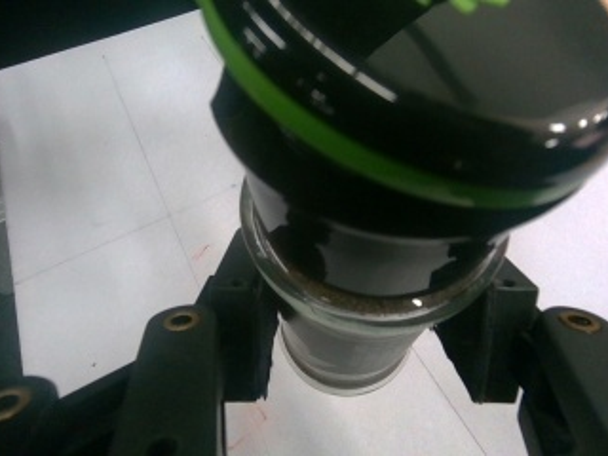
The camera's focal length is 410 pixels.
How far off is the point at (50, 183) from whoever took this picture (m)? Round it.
About 0.32 meters.

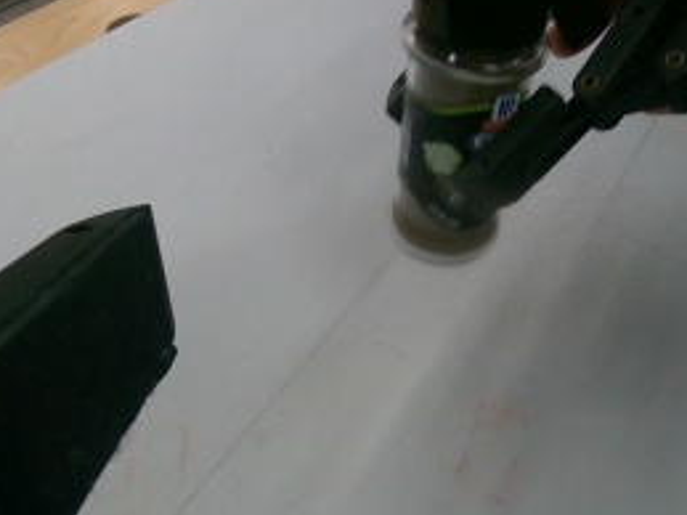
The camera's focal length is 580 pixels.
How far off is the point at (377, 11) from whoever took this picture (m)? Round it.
About 0.50 meters.

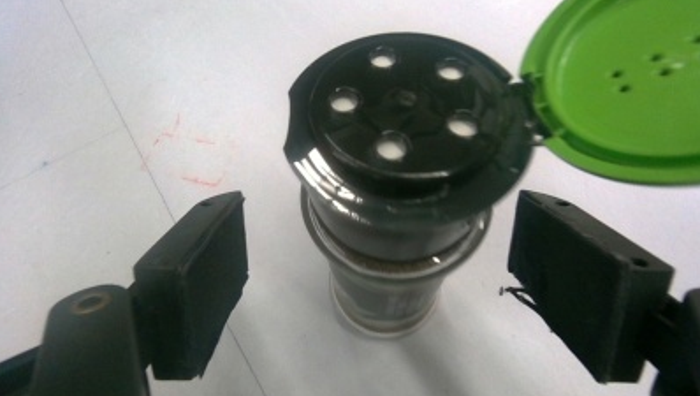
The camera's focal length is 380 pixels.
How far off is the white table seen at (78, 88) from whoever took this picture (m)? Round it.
About 0.21 meters.

